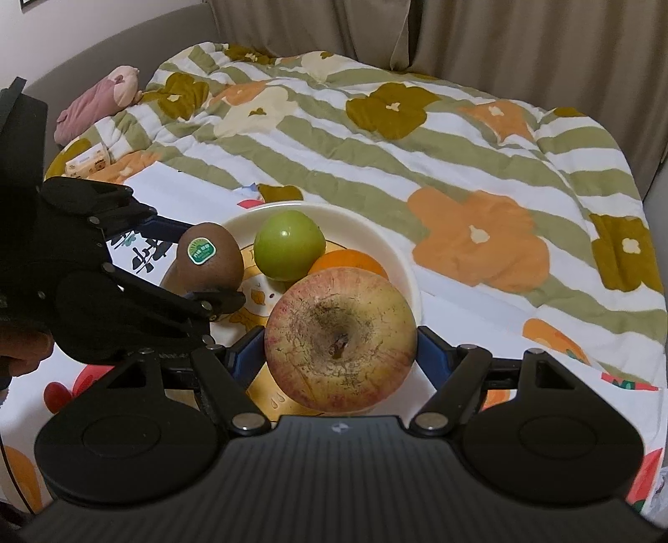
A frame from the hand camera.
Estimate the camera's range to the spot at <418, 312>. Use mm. 194 mm
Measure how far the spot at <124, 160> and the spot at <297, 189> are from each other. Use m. 0.632 m
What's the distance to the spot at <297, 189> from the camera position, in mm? 644 mm
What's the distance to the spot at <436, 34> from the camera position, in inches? 33.4 in
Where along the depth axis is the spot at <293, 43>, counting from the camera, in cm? 122.5 cm
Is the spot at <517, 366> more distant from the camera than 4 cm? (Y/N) Y
